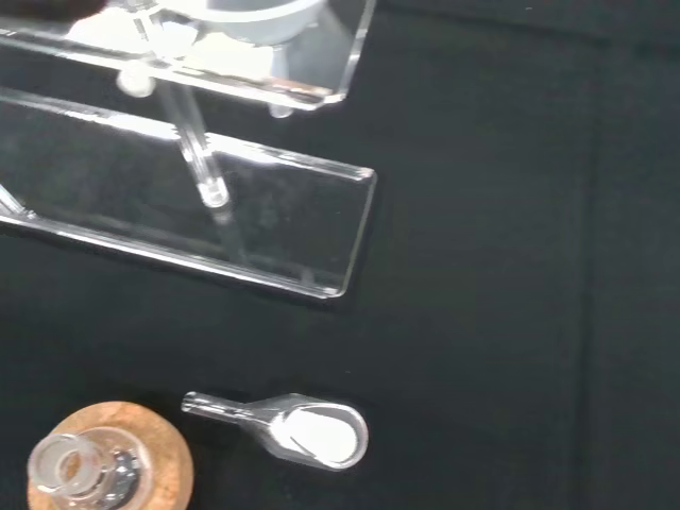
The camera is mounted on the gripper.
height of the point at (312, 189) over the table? 0 millimetres
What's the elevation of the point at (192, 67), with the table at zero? 178 millimetres
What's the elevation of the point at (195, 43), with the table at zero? 180 millimetres
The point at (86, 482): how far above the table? 71 millimetres
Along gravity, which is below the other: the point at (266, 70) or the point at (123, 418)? The point at (123, 418)
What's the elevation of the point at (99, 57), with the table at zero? 177 millimetres
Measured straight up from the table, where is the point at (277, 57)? 183 millimetres
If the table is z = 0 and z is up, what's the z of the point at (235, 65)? 181 millimetres
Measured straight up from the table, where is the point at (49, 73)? 0 millimetres
